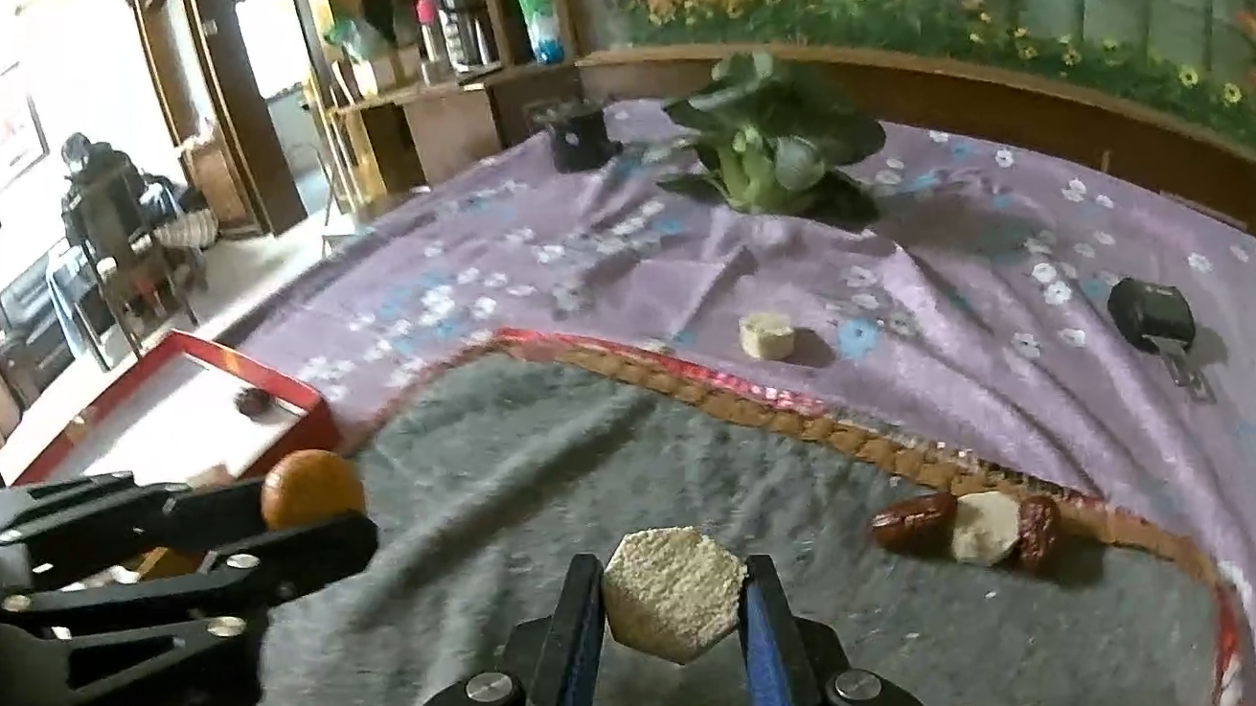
required jaw opening for the pale hexagonal chunk at <667, 584>	2.6 centimeters
